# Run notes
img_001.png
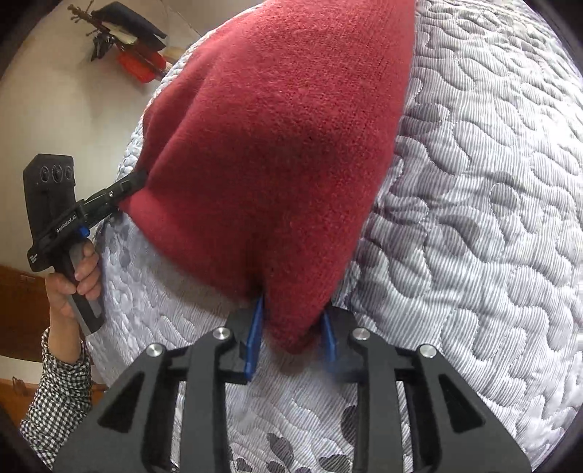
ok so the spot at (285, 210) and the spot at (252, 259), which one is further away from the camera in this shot The spot at (252, 259)
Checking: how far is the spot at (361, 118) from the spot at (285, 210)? 5.5 cm
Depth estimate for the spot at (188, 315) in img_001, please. 15.5 cm
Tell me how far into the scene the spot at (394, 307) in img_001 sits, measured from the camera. 10.3 cm
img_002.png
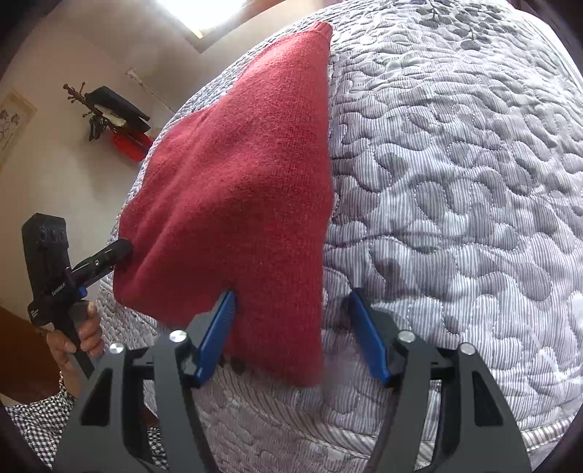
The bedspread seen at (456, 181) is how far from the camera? 10.4 cm
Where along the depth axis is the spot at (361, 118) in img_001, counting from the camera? 8.5 cm
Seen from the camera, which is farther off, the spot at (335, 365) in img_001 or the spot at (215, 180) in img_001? The spot at (215, 180) in img_001
